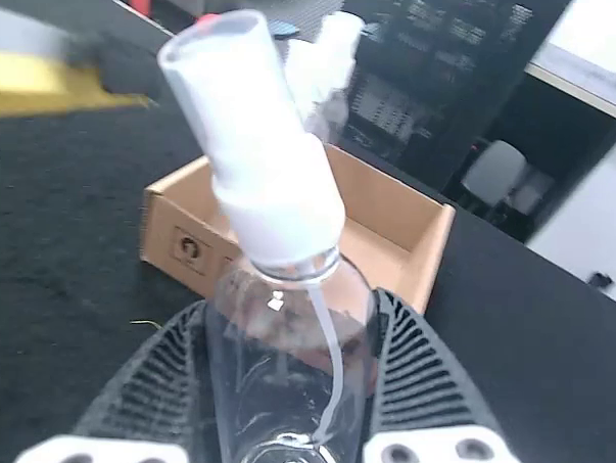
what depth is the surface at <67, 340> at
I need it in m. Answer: It's roughly 0.225 metres from the lens.
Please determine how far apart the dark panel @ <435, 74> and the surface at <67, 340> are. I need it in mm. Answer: Approximately 545 millimetres.
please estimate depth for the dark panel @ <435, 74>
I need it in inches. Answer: Close to 24.0 inches.
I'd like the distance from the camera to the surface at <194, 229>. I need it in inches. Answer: Approximately 9.8 inches.
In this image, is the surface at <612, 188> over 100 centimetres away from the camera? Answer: yes
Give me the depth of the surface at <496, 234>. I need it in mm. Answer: Its depth is about 436 millimetres.
